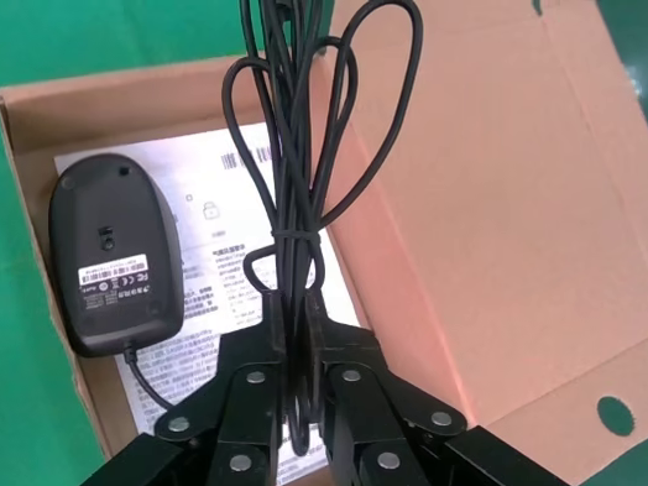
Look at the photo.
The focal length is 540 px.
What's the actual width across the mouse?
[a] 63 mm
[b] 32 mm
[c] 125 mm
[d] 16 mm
[a] 63 mm
